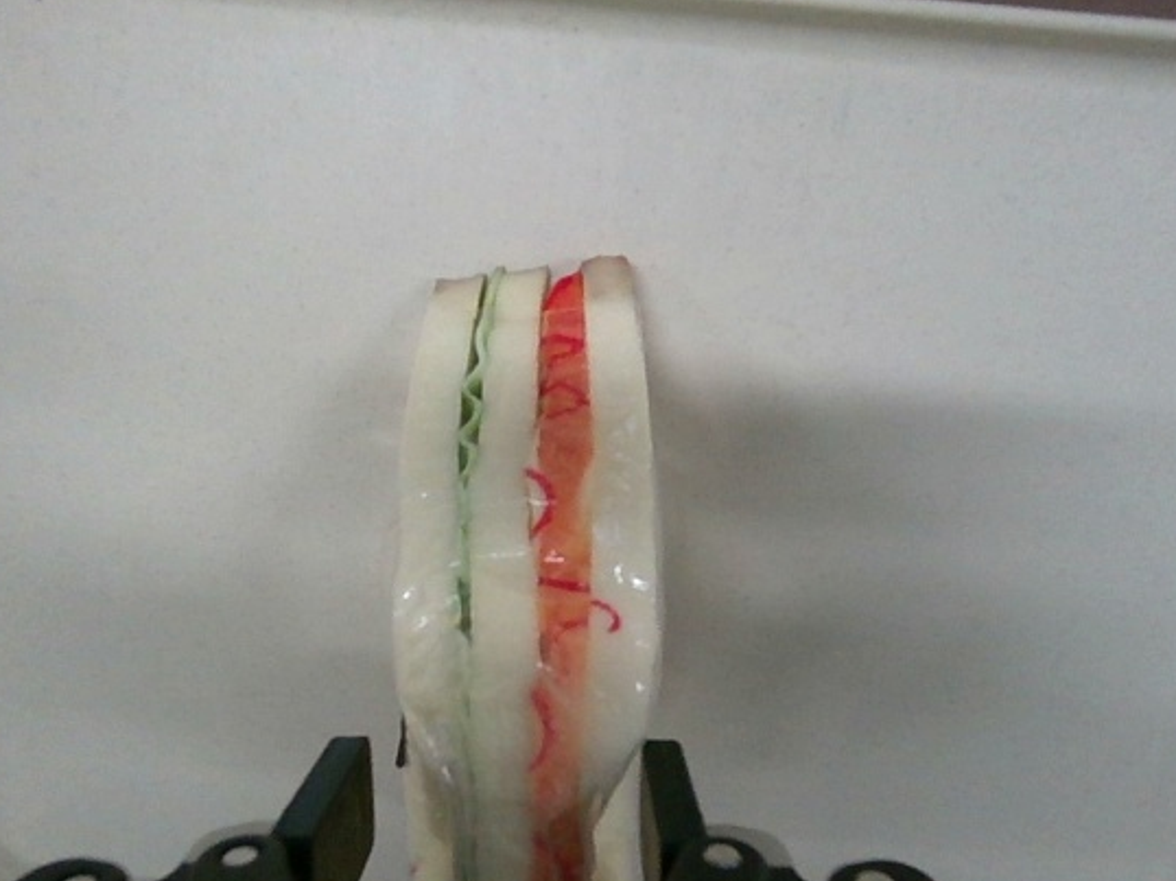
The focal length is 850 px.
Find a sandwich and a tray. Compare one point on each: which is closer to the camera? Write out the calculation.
Sandwich: at (532, 582), depth ≈ 14.8 cm
Tray: at (962, 405), depth ≈ 20.4 cm
Compare the depths: 14.8 < 20.4
Closer: sandwich
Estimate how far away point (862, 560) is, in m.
0.22
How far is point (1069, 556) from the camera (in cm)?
21.5
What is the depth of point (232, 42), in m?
0.19
